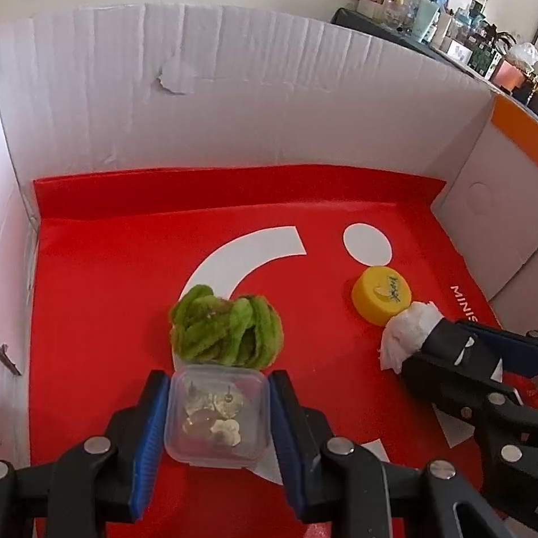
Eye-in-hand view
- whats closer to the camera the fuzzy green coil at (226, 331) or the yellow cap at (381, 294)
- Looks like the fuzzy green coil.
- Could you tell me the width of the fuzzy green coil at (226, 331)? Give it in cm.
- It measures about 2.4 cm.
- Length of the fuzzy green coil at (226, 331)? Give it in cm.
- Around 4.1 cm long.
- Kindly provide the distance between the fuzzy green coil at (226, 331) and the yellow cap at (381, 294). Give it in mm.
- About 83 mm.
